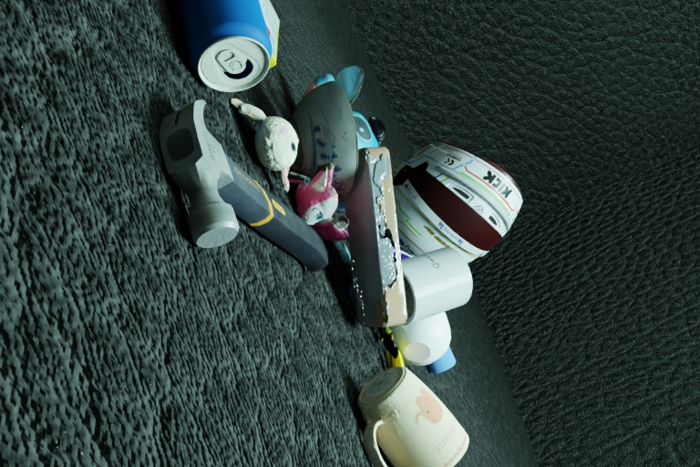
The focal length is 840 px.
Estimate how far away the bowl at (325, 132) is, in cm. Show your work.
Edge pixels: (340, 84), (340, 197)
Physical size ≈ 13.7 cm
Apparent size = 197 - 84 = 113 px
Distance = focal length × physical size / apparent size = 840 × 13.7 / 113 = 101.8 cm
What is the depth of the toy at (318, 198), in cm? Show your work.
Edge pixels: (324, 166), (343, 240)
Physical size ≈ 8.9 cm
Apparent size = √((343 - 324)² + (240 - 166)²) = 76 px
Distance = focal length × physical size / apparent size = 840 × 8.9 / 76 = 98.4 cm
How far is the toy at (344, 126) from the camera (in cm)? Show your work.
Edge pixels: (343, 68), (343, 200)
Physical size ≈ 18.6 cm
Apparent size = 200 - 68 = 132 px
Distance = focal length × physical size / apparent size = 840 × 18.6 / 132 = 118.4 cm
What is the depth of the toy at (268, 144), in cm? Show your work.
Edge pixels: (239, 99), (286, 191)
Physical size ≈ 11.2 cm
Apparent size = √((286 - 239)² + (191 - 99)²) = 103 px
Distance = focal length × physical size / apparent size = 840 × 11.2 / 103 = 91.3 cm
